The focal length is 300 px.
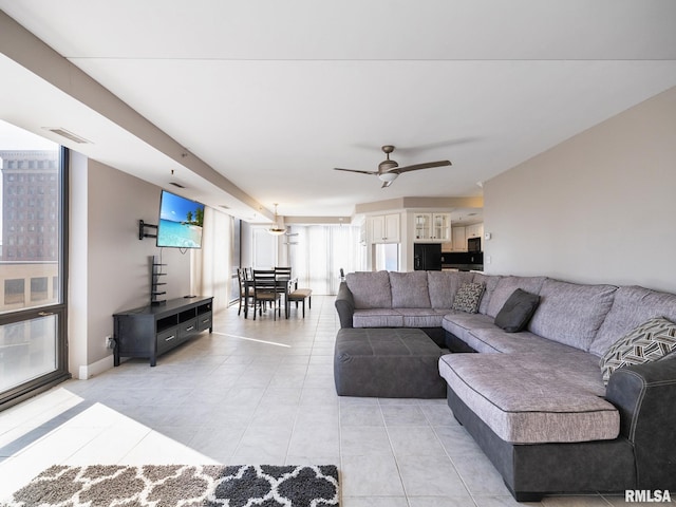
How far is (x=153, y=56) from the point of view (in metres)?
1.80

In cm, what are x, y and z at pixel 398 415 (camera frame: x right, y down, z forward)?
(46, 122, 224)

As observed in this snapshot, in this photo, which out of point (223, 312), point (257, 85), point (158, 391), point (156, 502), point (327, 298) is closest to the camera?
point (156, 502)

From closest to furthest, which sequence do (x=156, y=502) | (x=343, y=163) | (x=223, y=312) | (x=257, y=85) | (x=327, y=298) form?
(x=156, y=502), (x=257, y=85), (x=343, y=163), (x=223, y=312), (x=327, y=298)

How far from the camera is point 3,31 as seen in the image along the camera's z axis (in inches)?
58.7

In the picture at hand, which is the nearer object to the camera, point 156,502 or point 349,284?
point 156,502

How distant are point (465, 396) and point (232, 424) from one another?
62.1 inches

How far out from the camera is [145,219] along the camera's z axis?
152 inches

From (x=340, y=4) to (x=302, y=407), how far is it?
8.51 feet

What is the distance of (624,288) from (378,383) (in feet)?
6.50

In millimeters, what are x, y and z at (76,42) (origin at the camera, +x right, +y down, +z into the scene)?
(-1479, -1192, 1688)

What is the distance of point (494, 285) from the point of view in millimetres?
3730

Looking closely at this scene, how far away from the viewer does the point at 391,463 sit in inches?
67.1

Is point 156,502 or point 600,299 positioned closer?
point 156,502

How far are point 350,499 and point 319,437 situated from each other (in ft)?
1.73

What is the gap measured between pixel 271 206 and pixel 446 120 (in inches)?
202

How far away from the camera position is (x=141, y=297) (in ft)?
12.3

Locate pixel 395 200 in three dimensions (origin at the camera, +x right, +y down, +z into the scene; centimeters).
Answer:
(123, -114, 640)

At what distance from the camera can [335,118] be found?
268 centimetres

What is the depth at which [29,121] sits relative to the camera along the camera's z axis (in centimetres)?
220

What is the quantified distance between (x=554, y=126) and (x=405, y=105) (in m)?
1.54

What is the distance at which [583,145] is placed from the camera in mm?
2916

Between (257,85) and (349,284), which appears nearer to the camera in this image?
(257,85)
